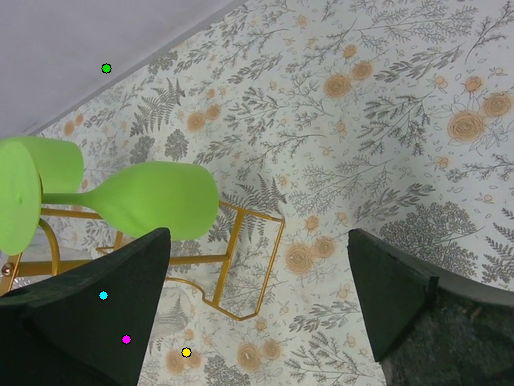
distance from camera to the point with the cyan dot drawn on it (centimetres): 8.7
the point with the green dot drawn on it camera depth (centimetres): 69.0
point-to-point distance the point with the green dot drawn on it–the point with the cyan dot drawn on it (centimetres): 74.1
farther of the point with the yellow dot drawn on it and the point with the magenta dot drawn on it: point with the yellow dot drawn on it
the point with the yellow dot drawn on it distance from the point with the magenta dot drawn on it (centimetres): 48.8
